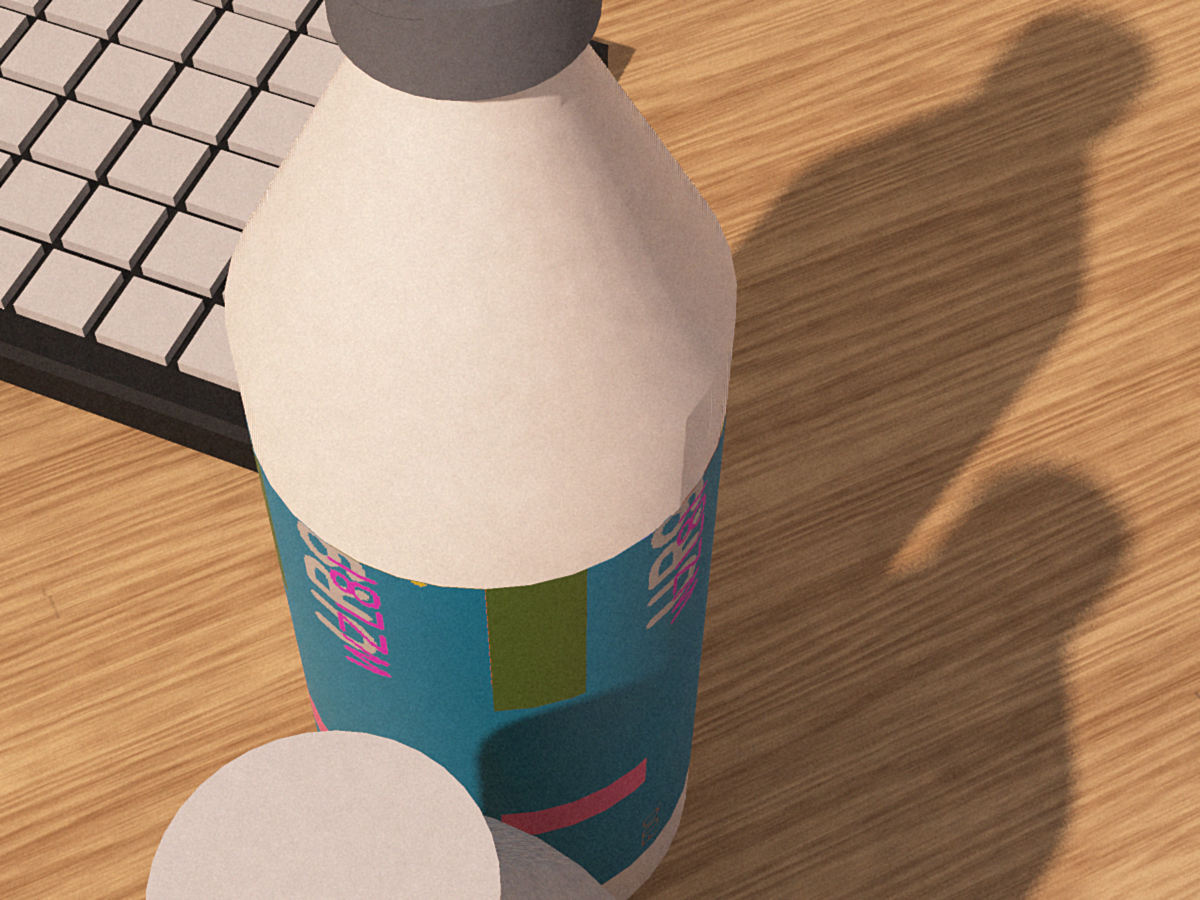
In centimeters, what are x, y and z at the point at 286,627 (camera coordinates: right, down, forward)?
(-6.1, 3.4, 40.2)

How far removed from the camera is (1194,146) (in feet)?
1.559

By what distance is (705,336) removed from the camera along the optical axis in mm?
256

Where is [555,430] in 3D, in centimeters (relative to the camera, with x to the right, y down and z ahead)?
(-0.5, -0.2, 24.5)

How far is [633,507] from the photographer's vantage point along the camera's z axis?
26.1 cm

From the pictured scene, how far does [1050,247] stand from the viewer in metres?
0.458

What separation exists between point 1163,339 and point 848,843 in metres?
0.138

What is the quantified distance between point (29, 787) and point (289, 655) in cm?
5.3

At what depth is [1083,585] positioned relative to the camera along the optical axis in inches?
16.12

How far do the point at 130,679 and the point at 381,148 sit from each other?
19.5cm

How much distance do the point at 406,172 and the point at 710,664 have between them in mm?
190

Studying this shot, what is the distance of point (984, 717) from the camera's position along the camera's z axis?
1.289 feet

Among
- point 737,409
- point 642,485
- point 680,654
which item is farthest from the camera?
point 737,409

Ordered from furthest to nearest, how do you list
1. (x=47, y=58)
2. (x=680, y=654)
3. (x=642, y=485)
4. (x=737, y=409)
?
(x=47, y=58)
(x=737, y=409)
(x=680, y=654)
(x=642, y=485)

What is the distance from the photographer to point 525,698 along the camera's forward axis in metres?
0.291

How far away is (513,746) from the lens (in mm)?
303

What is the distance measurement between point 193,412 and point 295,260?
0.578ft

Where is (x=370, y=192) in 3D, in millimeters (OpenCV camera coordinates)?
(-26, -29, 232)

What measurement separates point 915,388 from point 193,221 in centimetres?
15.6

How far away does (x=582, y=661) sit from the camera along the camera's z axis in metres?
0.287

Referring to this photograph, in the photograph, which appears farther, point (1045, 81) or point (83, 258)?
point (1045, 81)
